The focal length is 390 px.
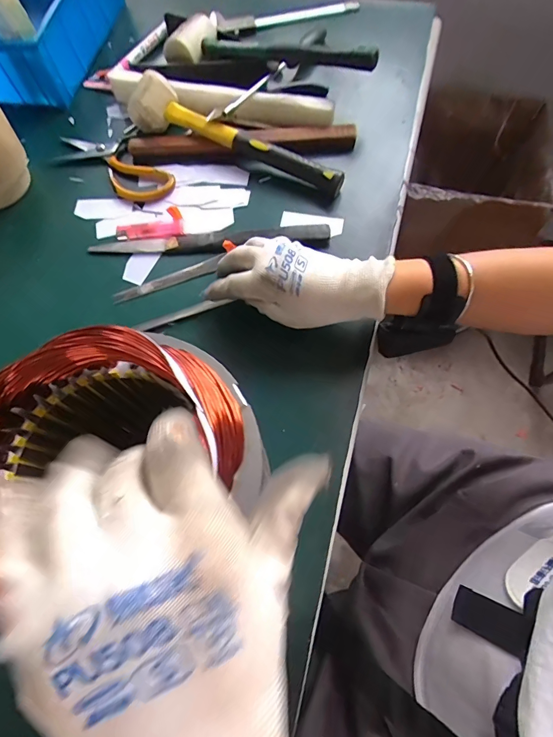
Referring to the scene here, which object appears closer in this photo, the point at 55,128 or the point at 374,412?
the point at 55,128

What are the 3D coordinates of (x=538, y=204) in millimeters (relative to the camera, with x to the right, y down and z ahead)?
(588, -368, 881)

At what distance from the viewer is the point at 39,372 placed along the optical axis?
0.20 m

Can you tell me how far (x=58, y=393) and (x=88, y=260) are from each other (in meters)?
0.27

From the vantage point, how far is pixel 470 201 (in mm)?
885

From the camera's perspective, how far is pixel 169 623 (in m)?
0.12

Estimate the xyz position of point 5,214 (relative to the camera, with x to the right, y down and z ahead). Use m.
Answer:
(-0.331, -0.188, 0.478)

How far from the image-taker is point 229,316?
1.339 ft

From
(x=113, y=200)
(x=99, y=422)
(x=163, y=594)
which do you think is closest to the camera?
(x=163, y=594)

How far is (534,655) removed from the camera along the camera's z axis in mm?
257

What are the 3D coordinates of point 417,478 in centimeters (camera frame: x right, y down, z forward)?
(17.1, 13.3, 47.4)

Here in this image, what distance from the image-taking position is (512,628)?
1.027ft

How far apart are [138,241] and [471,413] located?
1.07 m

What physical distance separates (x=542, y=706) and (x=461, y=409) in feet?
3.34

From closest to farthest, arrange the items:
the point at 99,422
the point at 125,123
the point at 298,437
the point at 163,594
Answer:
the point at 163,594 → the point at 99,422 → the point at 298,437 → the point at 125,123

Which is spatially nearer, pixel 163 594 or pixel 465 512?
pixel 163 594

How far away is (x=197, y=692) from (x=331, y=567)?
981 mm

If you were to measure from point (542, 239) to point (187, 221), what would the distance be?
1.40 meters

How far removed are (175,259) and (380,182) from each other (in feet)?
0.91

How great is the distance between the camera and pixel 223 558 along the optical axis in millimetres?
126

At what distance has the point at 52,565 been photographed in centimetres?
13.2

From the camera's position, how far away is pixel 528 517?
0.40 m

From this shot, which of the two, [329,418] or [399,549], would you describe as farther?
[399,549]
